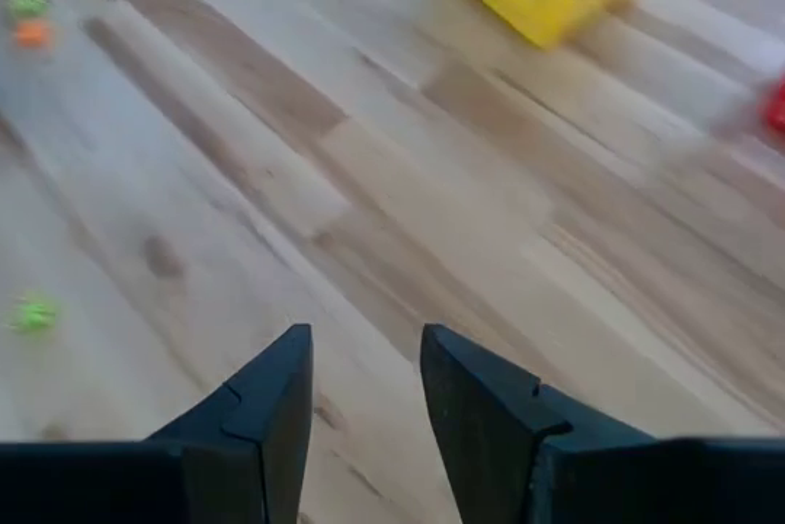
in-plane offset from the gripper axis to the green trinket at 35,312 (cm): left by 19.1 / down by 7.4
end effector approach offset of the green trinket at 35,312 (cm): 16.2
